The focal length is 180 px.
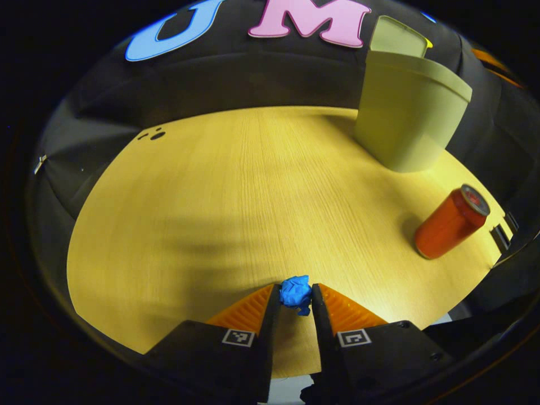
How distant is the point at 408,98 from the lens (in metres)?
0.184

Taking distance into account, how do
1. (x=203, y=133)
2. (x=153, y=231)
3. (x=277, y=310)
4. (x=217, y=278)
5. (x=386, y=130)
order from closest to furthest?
(x=277, y=310)
(x=217, y=278)
(x=153, y=231)
(x=386, y=130)
(x=203, y=133)

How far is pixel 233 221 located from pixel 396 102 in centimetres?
35.4

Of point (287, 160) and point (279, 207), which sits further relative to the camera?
point (287, 160)

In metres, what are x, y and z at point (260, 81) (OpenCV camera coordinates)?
(-0.044, -0.409, 0.427)

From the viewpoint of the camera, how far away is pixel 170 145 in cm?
39.5

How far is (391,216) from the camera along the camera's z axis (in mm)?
217

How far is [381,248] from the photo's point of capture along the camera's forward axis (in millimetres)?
184

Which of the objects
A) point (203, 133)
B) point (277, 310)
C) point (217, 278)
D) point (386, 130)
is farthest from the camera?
point (203, 133)

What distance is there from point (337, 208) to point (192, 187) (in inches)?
8.92

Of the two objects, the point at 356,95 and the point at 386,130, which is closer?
the point at 386,130

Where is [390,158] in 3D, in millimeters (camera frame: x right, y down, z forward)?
(226, -99, 277)

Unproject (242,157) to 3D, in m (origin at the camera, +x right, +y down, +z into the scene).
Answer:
(-0.054, -0.094, 0.326)

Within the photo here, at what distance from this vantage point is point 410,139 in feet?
0.728

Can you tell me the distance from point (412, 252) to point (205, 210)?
0.289m

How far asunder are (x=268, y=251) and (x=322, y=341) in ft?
0.451

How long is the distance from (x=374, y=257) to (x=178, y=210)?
0.894 feet

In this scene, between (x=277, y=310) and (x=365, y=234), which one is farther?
(x=365, y=234)

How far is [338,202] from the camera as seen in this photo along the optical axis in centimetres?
24.1

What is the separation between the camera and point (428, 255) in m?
0.156

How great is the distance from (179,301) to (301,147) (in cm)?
35.9

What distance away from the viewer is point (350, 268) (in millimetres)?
172

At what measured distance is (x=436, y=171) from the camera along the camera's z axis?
0.981 ft
